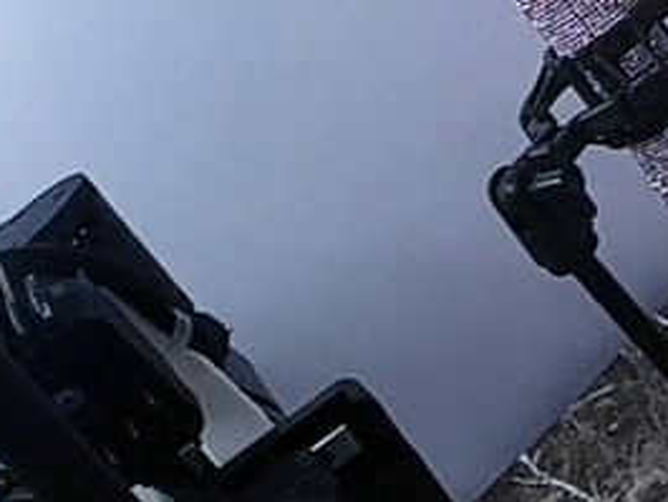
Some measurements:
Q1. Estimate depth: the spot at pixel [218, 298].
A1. 0.675m

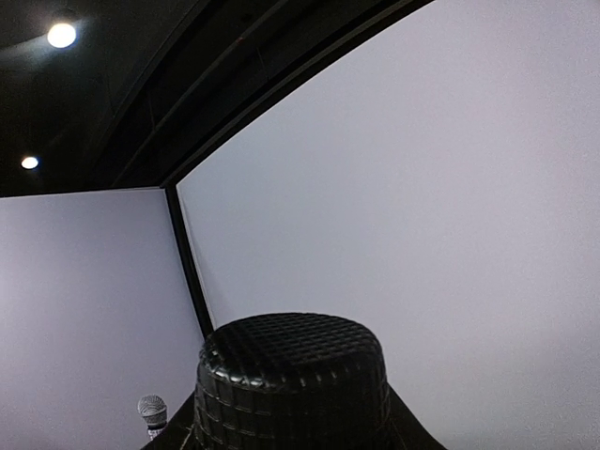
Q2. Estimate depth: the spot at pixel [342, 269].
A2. 0.633m

